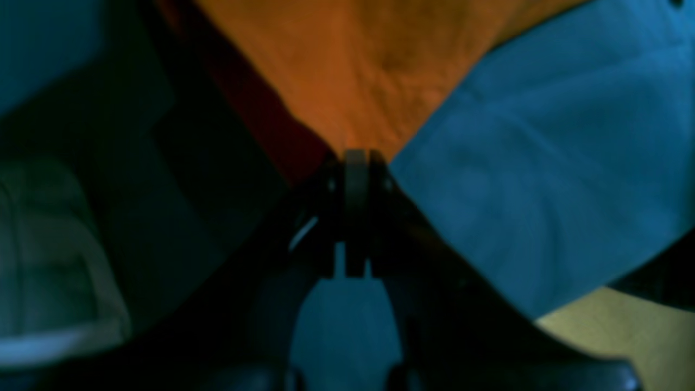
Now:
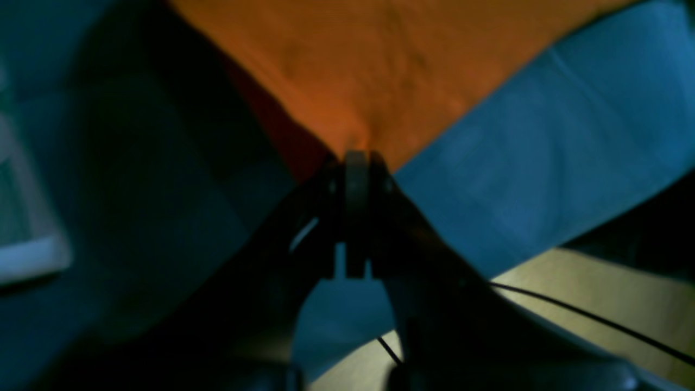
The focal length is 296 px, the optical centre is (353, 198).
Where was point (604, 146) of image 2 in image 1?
[603, 219]
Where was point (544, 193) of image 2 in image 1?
[546, 267]
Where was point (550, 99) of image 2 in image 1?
[546, 180]
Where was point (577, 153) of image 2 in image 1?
[577, 227]
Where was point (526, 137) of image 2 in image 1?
[525, 217]
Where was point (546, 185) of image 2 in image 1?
[548, 259]
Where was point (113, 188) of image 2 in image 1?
[173, 285]
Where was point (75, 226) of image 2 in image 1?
[142, 317]
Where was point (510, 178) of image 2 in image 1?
[512, 256]
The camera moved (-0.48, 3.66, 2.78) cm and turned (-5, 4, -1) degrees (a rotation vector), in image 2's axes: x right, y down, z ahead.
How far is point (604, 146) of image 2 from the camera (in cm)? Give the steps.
Match in image 1: (603, 219)
Lens distortion: small
With the camera's turn undone = (603, 219) rotated by (5, -4, 1) degrees = (569, 197)
Disparity in y = 197 - 146 = 51 px
Pixels from centre = 197 - 198 = -1 px
Depth = (focal length · move down - pixels from centre · move ahead) / disparity = (296 · 3.66 - (-1) · 2.78) / 51 = (1083.36 - (-2.78)) / 51 = 1086.14 / 51 = 21.3 cm
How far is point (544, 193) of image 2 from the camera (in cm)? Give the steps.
Match in image 1: (546, 267)
Lens distortion: small
With the camera's turn undone = (546, 267) rotated by (5, -4, 1) degrees = (514, 241)
Disparity in y = 241 - 193 = 48 px
Pixels from centre = 241 - 198 = 43 px
Depth = (focal length · move down - pixels from centre · move ahead) / disparity = (296 · 3.66 - 43 · 2.78) / 48 = (1083.36 - 119.54) / 48 = 963.82 / 48 = 20.1 cm
